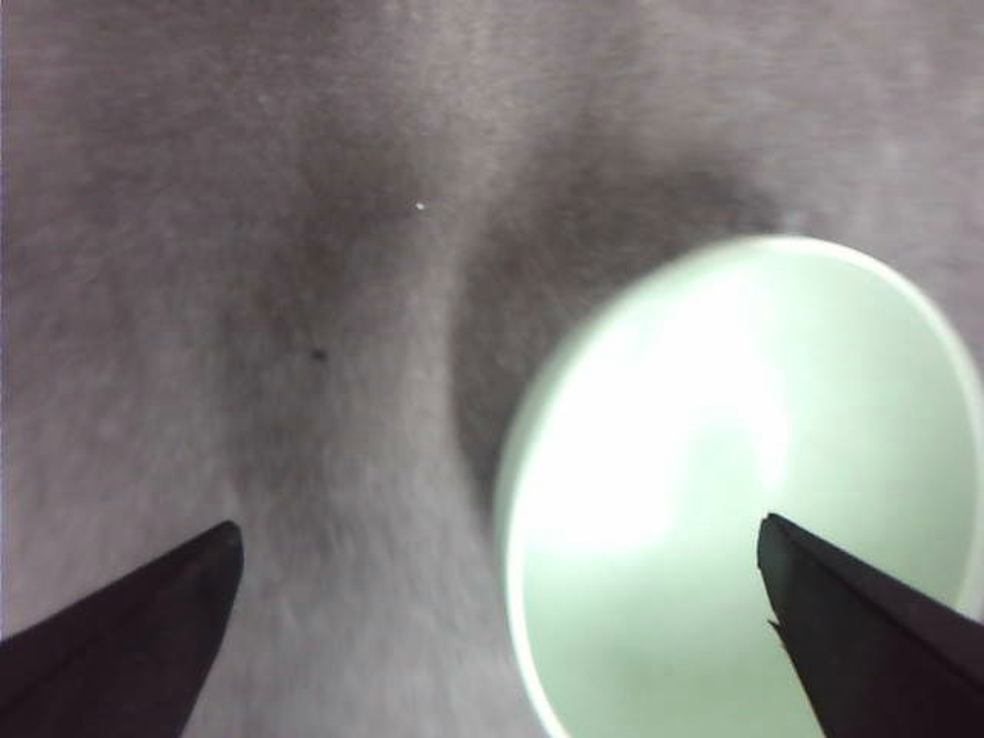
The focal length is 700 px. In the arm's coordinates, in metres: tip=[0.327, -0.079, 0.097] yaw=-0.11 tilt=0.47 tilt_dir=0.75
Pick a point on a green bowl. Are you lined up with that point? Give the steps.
Green bowl: pixel (738, 492)
Where the gripper would land: (423, 475)
Offset right in the picture ≈ 0.101 m
Offset up in the picture ≈ -0.010 m
Picture right, in the arm's axes = (cos(yaw), sin(yaw)) = (cos(-0.11), sin(-0.11)) = (0.994, -0.110)
Picture up, in the arm's axes = (-sin(yaw), cos(yaw)) = (0.110, 0.994)
Move = offset right × picture right + offset up × picture up = 0.101 × (0.994, -0.110) + (-0.010) × (0.110, 0.994) = (0.099, -0.021) m
New position = tip + move = (0.327, -0.079) + (0.099, -0.021) = (0.426, -0.100) m
Length of the move = √(0.099² + (-0.021)²) = 0.101 m
Lined up (within 0.02 m)? 0.101 ≥ 0.02, so no
